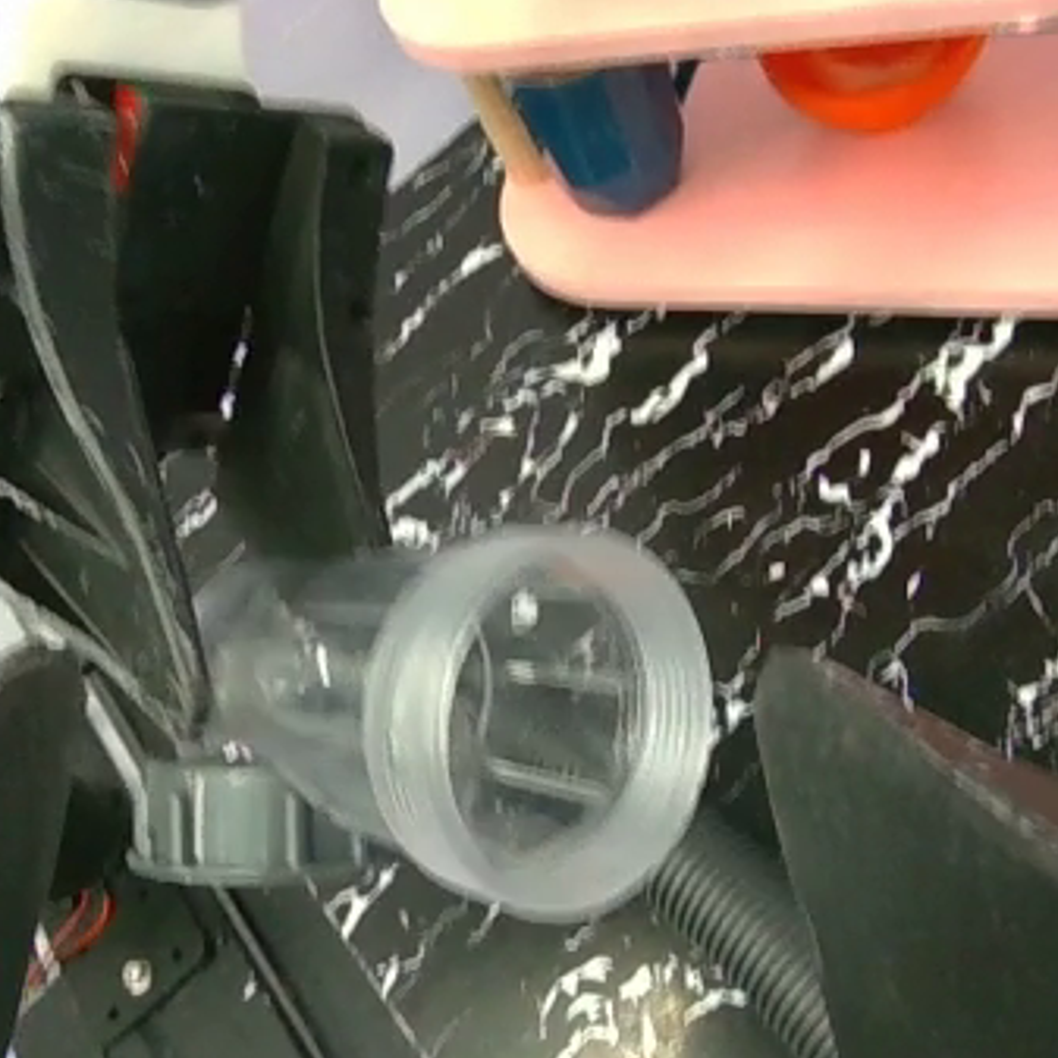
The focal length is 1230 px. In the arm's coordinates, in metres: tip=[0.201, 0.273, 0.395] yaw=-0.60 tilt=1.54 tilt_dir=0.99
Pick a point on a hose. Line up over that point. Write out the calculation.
Hose: pixel (723, 893)
Where the gripper would land: (535, 805)
Error right in the picture ≈ -0.030 m (measured in the arm's xy plane; from this camera angle, the point appears right of the landing spot)
Error up in the picture ≈ 0.091 m (measured in the arm's xy plane; from this camera angle, the point appears below the landing spot)
Picture right, in the arm's axes = (cos(yaw), sin(yaw)) = (cos(-0.60), sin(-0.60)) = (0.825, -0.565)
Picture up, in the arm's axes = (-sin(yaw), cos(yaw)) = (0.565, 0.825)
Move = error right · picture right + error up · picture up = -0.030 · (0.825, -0.565) + 0.091 · (0.565, 0.825) = (0.027, 0.092) m
Goal = tip + move = (0.201, 0.273) + (0.027, 0.092) = (0.228, 0.365) m
Distance to move = √(0.027² + 0.092²) = 0.096 m
Lined up before moving (within 0.02 m)? 0.096 ≥ 0.02, so no
